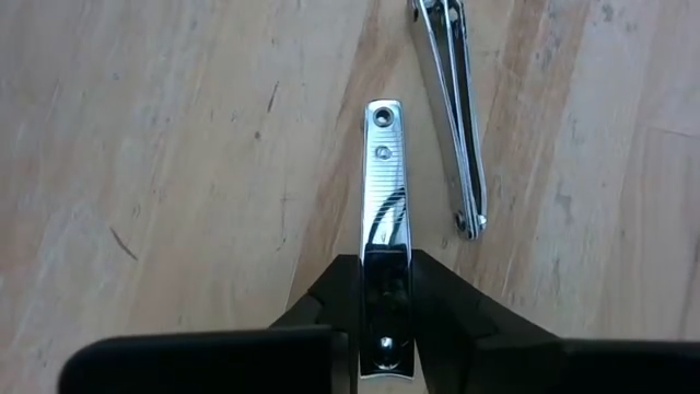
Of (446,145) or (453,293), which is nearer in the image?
(453,293)

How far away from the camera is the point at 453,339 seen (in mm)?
66

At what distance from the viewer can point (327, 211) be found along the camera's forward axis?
0.104 m

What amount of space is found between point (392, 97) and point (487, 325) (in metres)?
0.069

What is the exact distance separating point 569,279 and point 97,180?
0.142 m

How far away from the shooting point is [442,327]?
71 mm

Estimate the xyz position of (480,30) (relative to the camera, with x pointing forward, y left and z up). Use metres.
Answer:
(0.107, -0.039, 0.052)

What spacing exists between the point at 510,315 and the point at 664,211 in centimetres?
7.5

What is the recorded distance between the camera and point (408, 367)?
9.1cm

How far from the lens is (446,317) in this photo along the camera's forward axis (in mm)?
69

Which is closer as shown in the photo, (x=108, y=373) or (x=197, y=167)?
(x=108, y=373)

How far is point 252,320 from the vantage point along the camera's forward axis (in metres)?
0.103

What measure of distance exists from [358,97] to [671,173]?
3.77 inches

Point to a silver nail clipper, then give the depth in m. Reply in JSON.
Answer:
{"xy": [382, 174], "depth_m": 0.099}

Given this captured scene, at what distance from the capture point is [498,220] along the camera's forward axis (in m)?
0.103

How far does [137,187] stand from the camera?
0.342ft

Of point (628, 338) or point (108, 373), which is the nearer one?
point (108, 373)

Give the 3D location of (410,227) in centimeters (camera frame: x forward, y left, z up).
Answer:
(10.3, -1.7, -0.8)
